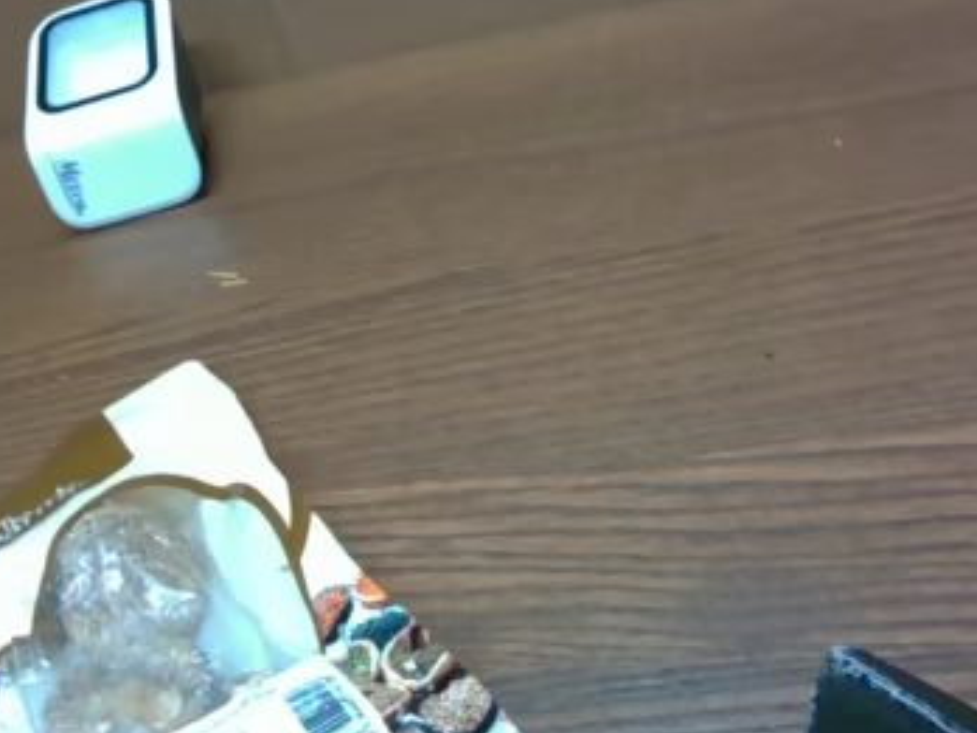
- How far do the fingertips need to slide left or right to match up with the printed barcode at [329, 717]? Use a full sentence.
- The left-right offset of the printed barcode at [329, 717] with respect to the end effector is 0.009 metres to the left.
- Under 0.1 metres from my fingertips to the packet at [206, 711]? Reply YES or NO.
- NO.
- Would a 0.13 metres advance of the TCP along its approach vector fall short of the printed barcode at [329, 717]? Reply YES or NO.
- NO.
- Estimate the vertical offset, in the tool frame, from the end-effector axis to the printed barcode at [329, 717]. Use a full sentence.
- The TCP, moving up or down in gripper coordinates to center on the printed barcode at [329, 717], needs to go 0.102 metres down.
